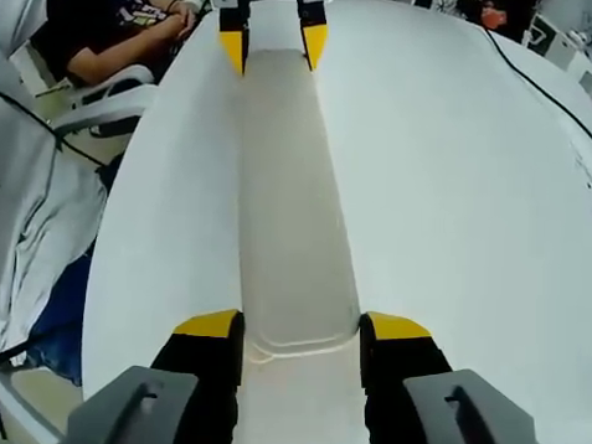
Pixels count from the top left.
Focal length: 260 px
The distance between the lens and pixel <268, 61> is 19.4cm.
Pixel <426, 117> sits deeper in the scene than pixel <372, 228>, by 4.8cm.
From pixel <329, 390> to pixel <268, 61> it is 24.7cm.
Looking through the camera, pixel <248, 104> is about 16.5cm away.
